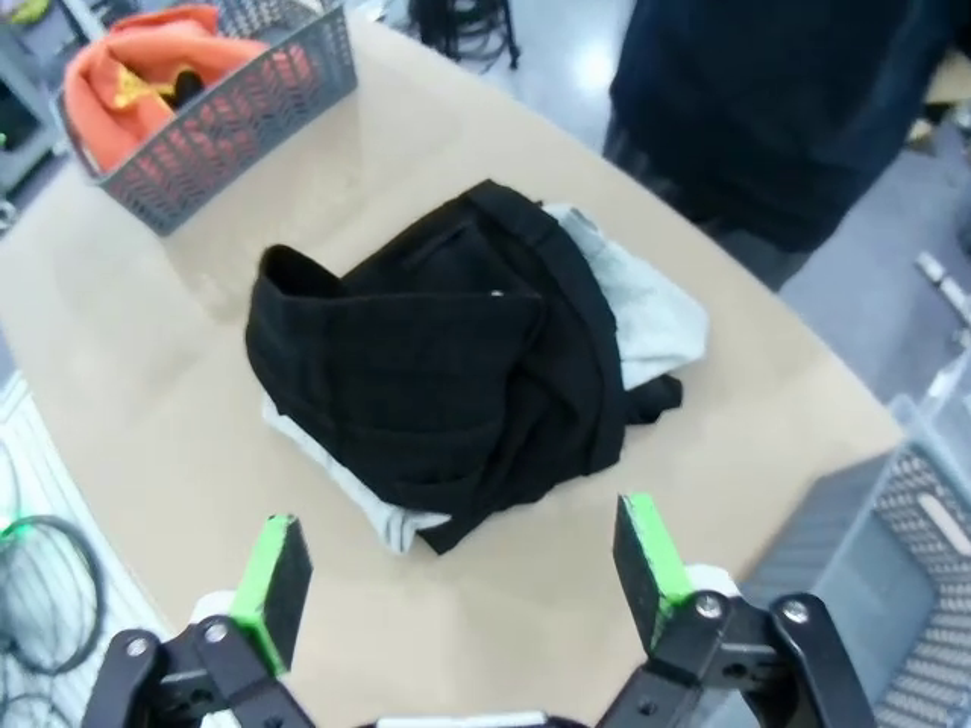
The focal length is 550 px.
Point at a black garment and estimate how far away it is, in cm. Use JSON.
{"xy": [452, 367], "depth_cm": 29.7}
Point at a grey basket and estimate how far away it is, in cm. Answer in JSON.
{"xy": [220, 135], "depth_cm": 45.5}
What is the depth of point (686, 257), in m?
0.48
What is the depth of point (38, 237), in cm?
51.9
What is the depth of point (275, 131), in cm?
50.7
